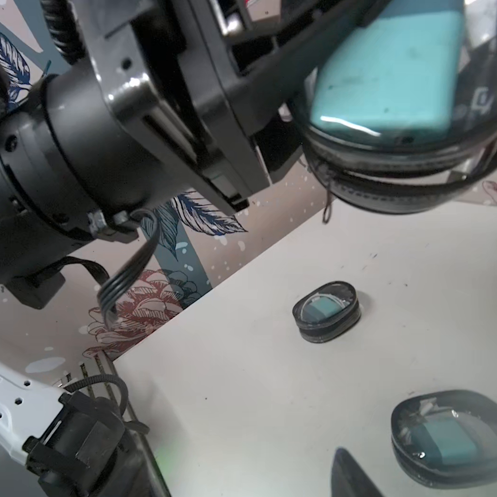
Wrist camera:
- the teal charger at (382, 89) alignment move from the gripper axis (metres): right: 0.041, then up: 0.093
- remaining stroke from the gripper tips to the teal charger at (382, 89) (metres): 0.045
